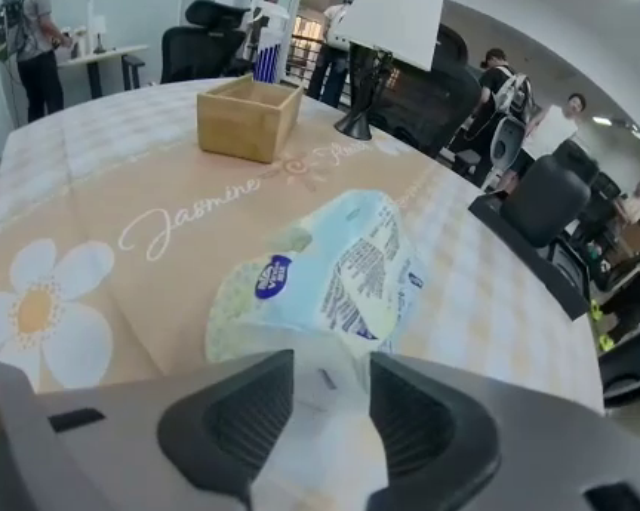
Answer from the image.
range the holder located at 246,119 to the surface at 190,160: 10 centimetres
the surface at 268,196 camera distance: 27 centimetres
the holder located at 246,119 depth (from camera): 26 centimetres
distance from the surface at 261,251 to the surface at 265,105: 19 centimetres
the surface at 528,265 vs the surface at 190,160 farther: The surface at 528,265
nearest pick (the surface at 265,105, the surface at 211,68): The surface at 265,105
